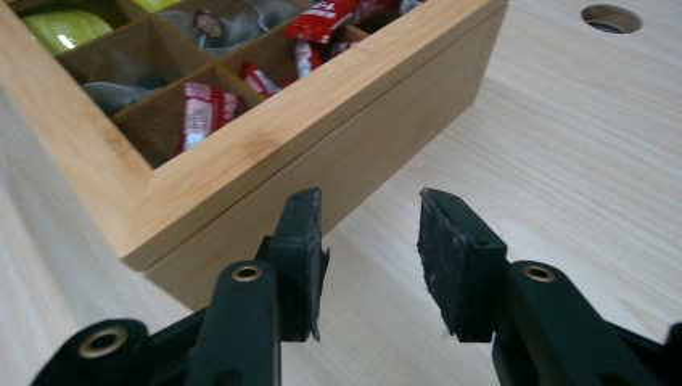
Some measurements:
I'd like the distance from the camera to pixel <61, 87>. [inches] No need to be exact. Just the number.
6
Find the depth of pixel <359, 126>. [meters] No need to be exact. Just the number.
0.16
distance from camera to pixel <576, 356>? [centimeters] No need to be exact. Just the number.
5
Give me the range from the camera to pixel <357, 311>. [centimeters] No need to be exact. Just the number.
18
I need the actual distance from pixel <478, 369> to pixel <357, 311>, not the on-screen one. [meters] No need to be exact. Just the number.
0.06
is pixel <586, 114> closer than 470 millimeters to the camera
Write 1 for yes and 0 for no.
1
